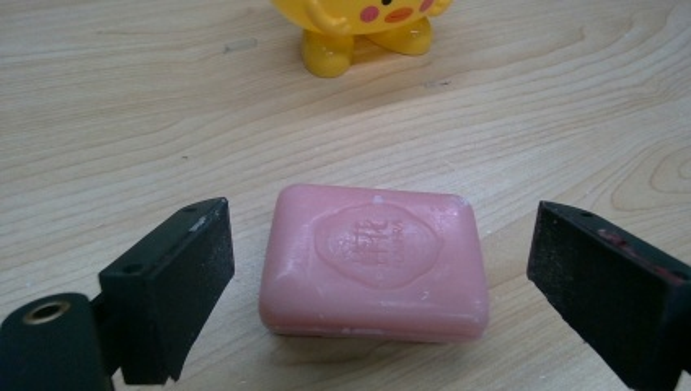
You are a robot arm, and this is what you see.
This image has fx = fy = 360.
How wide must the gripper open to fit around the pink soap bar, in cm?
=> 5.2cm.
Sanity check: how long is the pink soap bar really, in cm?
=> 7.5cm.
